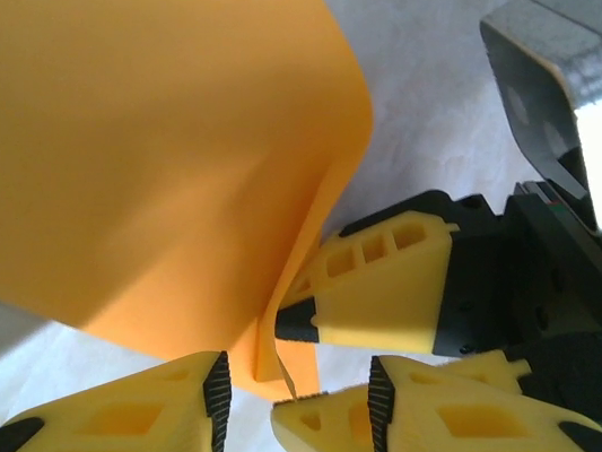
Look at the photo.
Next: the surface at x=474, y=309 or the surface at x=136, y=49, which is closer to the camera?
the surface at x=136, y=49
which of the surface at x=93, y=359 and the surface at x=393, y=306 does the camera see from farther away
the surface at x=393, y=306
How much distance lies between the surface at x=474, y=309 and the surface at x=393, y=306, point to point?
0.029 m
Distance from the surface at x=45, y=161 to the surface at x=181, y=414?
0.055 m
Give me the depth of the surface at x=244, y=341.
0.147 m
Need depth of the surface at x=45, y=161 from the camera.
0.086 m
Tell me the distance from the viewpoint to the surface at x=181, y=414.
0.067 m
